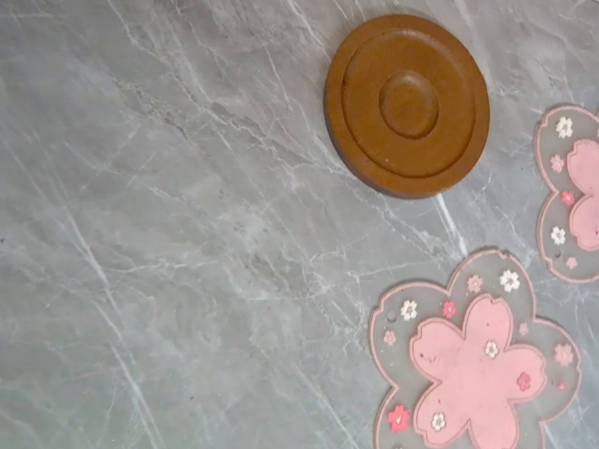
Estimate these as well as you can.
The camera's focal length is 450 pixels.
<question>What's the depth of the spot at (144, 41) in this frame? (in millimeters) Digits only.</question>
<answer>292</answer>
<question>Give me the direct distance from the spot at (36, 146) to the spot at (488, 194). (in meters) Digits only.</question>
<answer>0.264</answer>
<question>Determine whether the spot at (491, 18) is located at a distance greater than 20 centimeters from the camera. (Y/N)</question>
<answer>Y</answer>
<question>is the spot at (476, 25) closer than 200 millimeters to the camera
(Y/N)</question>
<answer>N</answer>
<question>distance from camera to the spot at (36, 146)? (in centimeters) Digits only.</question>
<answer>27.7</answer>
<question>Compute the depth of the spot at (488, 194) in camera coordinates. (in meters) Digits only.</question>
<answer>0.294</answer>
